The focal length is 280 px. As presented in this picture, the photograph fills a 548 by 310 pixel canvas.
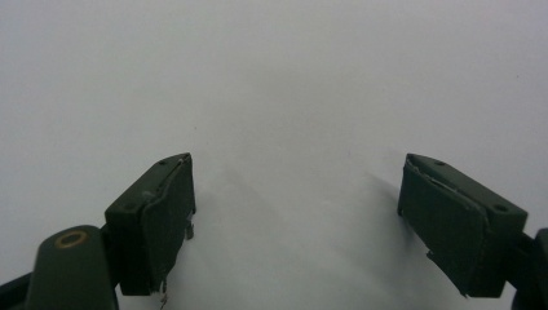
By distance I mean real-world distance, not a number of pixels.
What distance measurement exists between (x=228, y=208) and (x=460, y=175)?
0.253 ft

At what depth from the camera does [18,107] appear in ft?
0.428

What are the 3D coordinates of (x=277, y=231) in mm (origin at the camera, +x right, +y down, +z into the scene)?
(1, 29, 104)

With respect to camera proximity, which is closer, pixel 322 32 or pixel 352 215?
pixel 352 215

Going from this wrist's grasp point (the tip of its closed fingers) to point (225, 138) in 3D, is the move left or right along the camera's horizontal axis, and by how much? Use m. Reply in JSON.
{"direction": "left", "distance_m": 0.030}

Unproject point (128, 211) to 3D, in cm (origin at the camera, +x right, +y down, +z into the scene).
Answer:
(-3.2, 1.2, 6.1)

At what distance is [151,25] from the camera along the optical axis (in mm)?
160

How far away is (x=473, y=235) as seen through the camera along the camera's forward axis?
60mm

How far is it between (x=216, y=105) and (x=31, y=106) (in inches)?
3.42

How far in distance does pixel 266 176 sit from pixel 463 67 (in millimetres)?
120

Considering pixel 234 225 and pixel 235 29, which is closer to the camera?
pixel 234 225

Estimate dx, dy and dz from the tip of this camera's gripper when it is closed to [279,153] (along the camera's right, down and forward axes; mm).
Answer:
(-6, -7, 8)

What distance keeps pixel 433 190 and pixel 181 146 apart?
0.096 m

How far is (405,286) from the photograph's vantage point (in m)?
0.096

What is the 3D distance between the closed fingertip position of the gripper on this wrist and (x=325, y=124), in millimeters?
29

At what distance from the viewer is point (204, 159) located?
4.67 inches

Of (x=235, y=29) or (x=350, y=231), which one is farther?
(x=235, y=29)

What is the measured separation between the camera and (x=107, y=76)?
140mm

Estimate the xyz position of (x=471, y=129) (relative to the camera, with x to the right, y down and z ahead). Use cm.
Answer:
(9.0, -1.1, 12.7)

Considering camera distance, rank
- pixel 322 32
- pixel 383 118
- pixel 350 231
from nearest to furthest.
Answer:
pixel 350 231, pixel 383 118, pixel 322 32

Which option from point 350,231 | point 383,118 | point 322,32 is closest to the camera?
point 350,231

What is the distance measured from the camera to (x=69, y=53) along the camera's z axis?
0.485ft

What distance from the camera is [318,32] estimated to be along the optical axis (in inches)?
6.18

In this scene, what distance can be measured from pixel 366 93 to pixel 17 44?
0.186 meters

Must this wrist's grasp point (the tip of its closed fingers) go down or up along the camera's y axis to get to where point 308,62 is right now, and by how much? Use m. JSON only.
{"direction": "up", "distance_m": 0.054}

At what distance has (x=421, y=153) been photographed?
12.0 centimetres

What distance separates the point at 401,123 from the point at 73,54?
17.0cm
